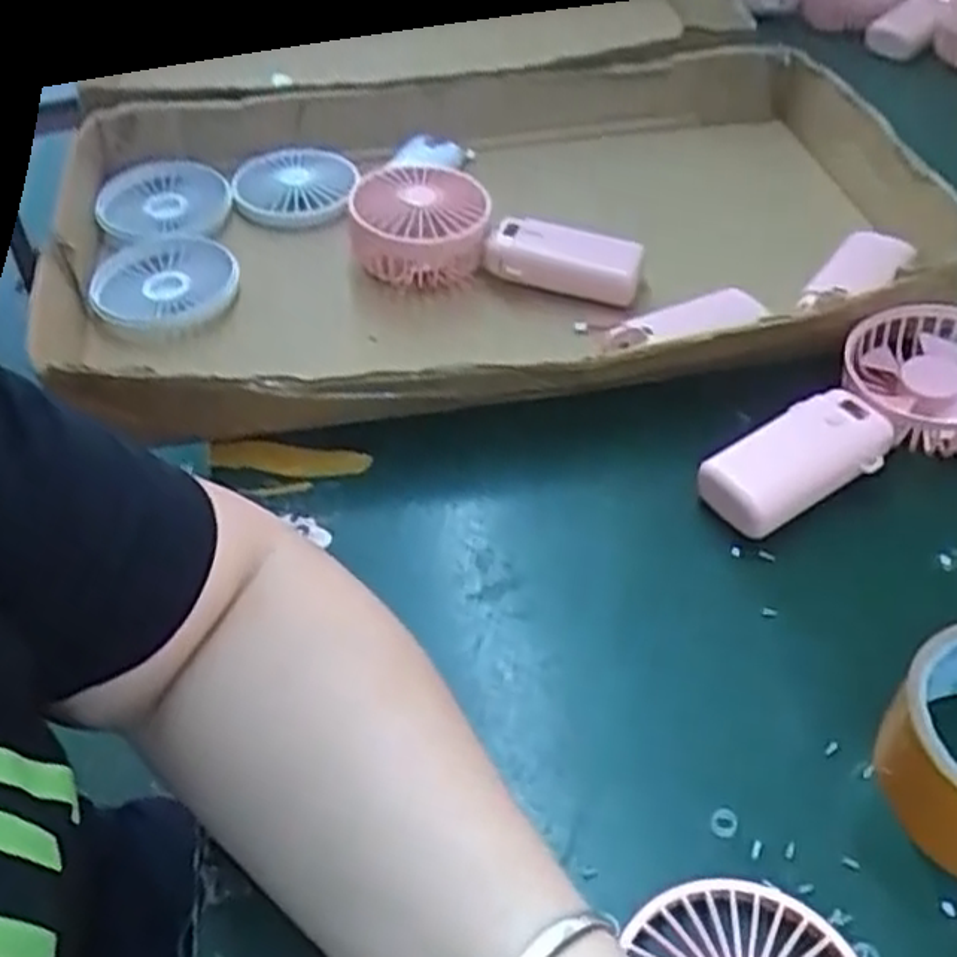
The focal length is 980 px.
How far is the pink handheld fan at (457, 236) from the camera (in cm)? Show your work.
Opposite edges: (348, 221), (643, 249)
True size ~ 18.0 cm
Size in pixels = sqrt((643 - 348)**2 + (249 - 221)**2) = 296 px
Distance from the camera = focal length * true size / size in pixels = 980 * 18.0 / 296 = 59.6 cm
